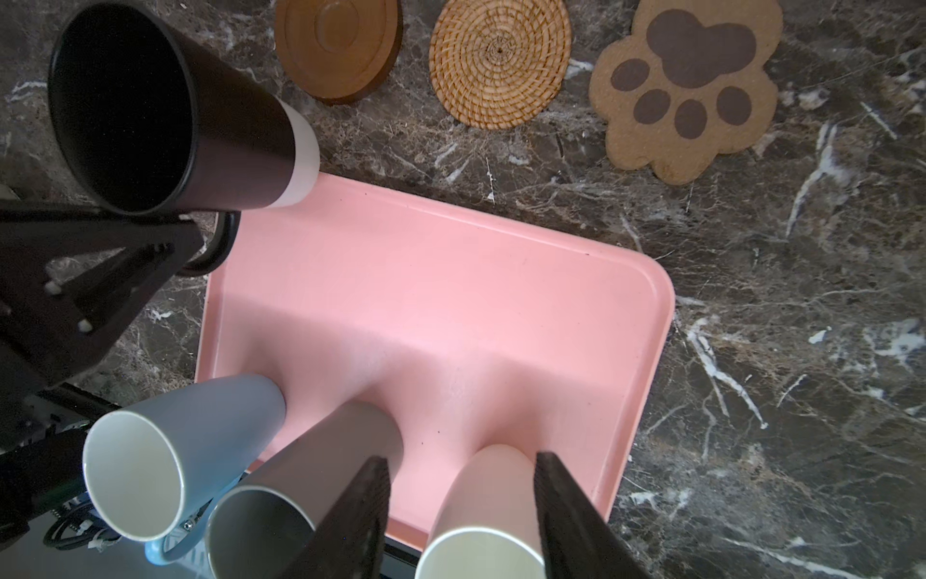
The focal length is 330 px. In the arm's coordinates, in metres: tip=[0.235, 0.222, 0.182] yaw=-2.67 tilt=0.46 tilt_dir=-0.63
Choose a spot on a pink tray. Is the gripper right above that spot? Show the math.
Pink tray: at (490, 324)
Where the gripper would land: (506, 342)
Offset right in the picture ≈ -0.013 m
Offset up in the picture ≈ 0.014 m
Picture right, in the arm's axes = (cos(yaw), sin(yaw)) = (cos(-2.67), sin(-2.67)) = (-0.891, -0.454)
Picture up, in the arm's axes = (-sin(yaw), cos(yaw)) = (0.454, -0.891)
Move = offset right * picture right + offset up * picture up = -0.013 * (-0.891, -0.454) + 0.014 * (0.454, -0.891) = (0.018, -0.007) m
Goal = tip + move = (0.235, 0.222) + (0.018, -0.007) = (0.253, 0.215) m
Distance to move = sqrt(0.018^2 + (-0.007)^2) = 0.019 m
Lined up (within 0.02 m)? 0.019 < 0.02, so yes
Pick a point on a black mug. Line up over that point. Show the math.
Black mug: at (175, 137)
Where the gripper would land: (506, 342)
Offset right in the picture ≈ -0.200 m
Offset up in the picture ≈ 0.134 m
Picture right, in the arm's axes = (cos(yaw), sin(yaw)) = (cos(-2.67), sin(-2.67)) = (-0.891, -0.454)
Picture up, in the arm's axes = (-sin(yaw), cos(yaw)) = (0.454, -0.891)
Move = offset right * picture right + offset up * picture up = -0.200 * (-0.891, -0.454) + 0.134 * (0.454, -0.891) = (0.239, -0.029) m
Goal = tip + move = (0.235, 0.222) + (0.239, -0.029) = (0.474, 0.193) m
Distance to move = sqrt(0.239^2 + (-0.029)^2) = 0.241 m
Already lined up (within 0.02 m)? 0.241 >= 0.02, so no
